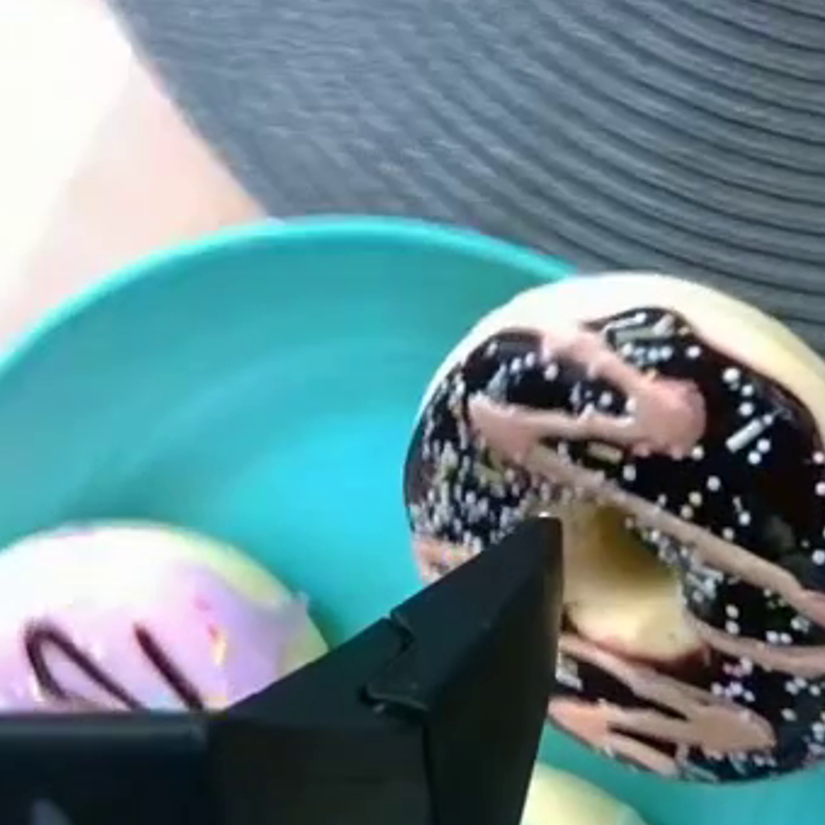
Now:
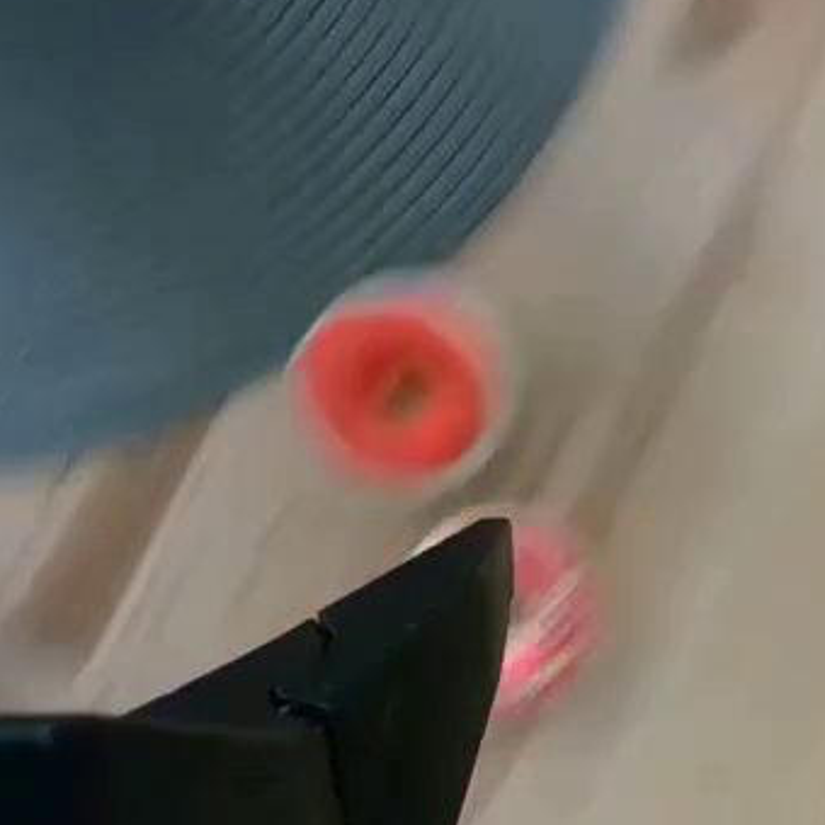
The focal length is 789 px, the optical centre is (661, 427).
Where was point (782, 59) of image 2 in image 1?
out of view
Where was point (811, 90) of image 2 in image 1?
out of view
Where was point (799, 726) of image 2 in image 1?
out of view
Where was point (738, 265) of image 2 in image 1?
out of view
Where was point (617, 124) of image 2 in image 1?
out of view
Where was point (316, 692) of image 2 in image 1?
on the gripper
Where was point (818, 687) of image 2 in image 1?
out of view
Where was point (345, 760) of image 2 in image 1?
on the gripper
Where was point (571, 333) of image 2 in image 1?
out of view
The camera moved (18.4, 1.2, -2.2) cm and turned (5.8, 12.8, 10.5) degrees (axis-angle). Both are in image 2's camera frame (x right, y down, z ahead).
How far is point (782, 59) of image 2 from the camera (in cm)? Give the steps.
Same point in image 1: out of view, so can't triangulate
Depth: about 21.6 cm
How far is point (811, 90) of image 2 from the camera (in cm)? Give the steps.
Same point in image 1: out of view, so can't triangulate
Depth: about 21.8 cm
